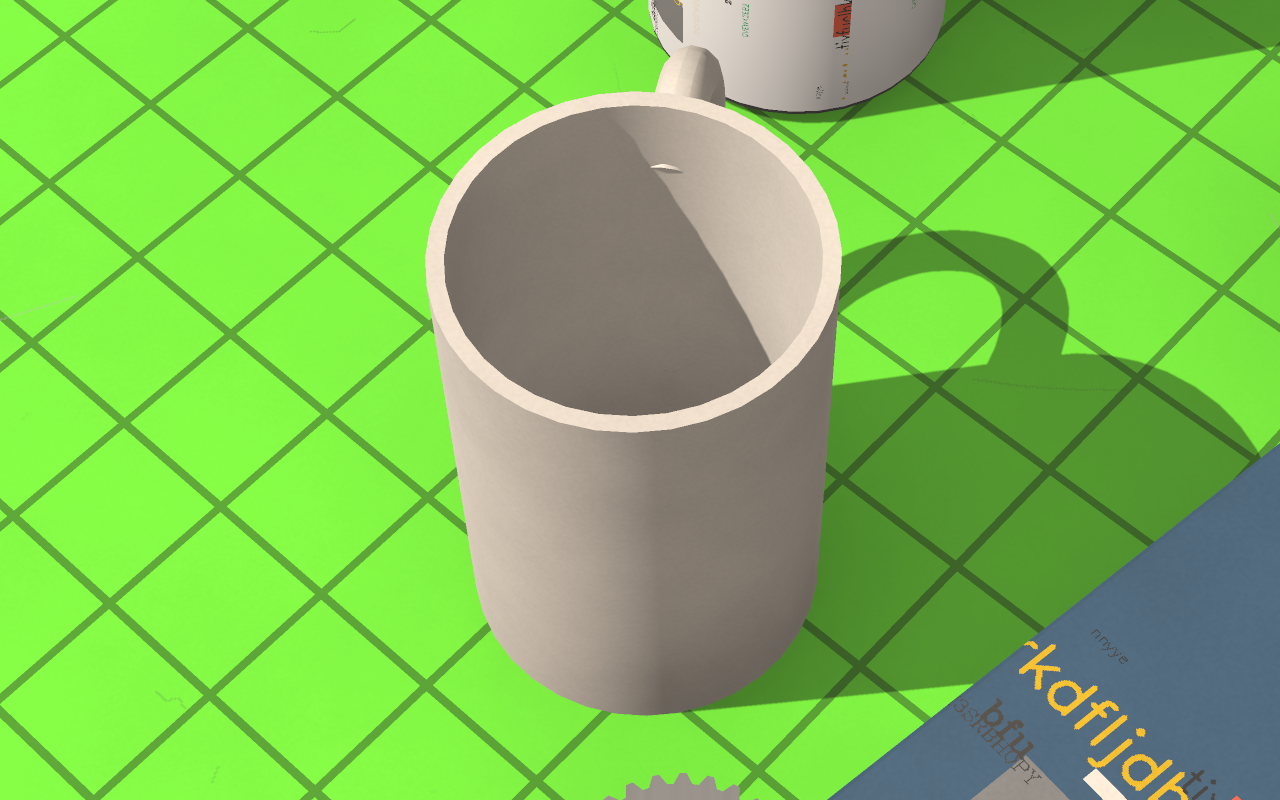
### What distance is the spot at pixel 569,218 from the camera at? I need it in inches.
approx. 17.6 inches

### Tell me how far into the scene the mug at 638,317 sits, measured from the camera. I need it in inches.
approx. 18.8 inches

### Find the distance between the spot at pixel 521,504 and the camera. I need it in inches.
approx. 16.6 inches

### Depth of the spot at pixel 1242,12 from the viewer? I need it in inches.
approx. 22.2 inches

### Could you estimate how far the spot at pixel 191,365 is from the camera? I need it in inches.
approx. 20.5 inches

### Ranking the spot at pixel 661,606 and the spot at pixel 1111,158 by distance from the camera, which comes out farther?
the spot at pixel 1111,158

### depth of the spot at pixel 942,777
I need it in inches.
approx. 14.6 inches

